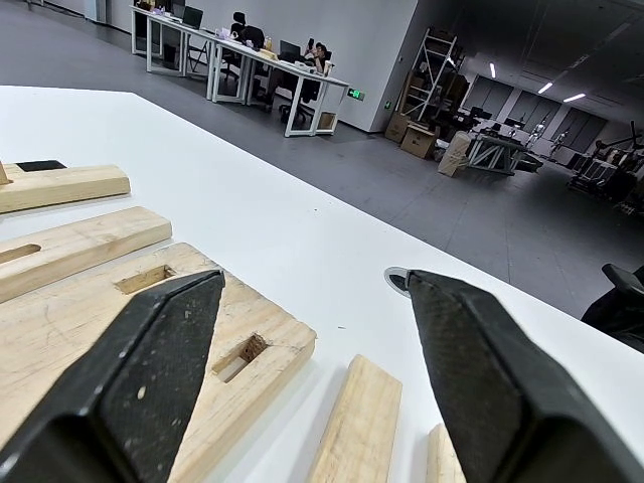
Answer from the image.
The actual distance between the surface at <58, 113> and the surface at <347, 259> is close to 49 cm.
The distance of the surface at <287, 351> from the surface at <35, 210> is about 27 cm.
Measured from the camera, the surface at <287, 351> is 19 cm away.
